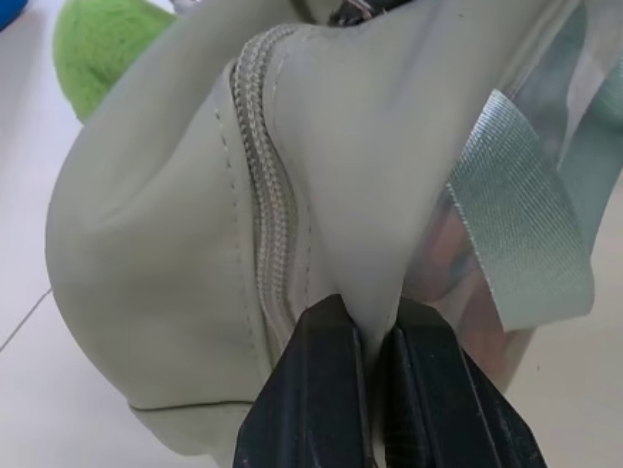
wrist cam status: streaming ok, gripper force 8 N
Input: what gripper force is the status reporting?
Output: 8 N
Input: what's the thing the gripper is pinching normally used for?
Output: carrying belongings
Input: Straight-line distance, the spot at (129,298) to the grey-green webbing strap near (523,214)? Give it in centimeters. A rough figure will do. Say it as you would aloud.
Output: Eight centimetres.
Input: Any idea how far the spot at (288,123) is from the spot at (444,17)? Give it in centimeters. A rough figure will do. Say it as you would aloud.
Output: Three centimetres.
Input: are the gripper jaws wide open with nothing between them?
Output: no
Input: Along the viewing direction, how far away is the grey-green webbing strap near (523,214)? Give it in centimeters. A rough figure will do. Say it as you would aloud.
Output: Ten centimetres.
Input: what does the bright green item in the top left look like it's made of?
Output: soft plush fabric
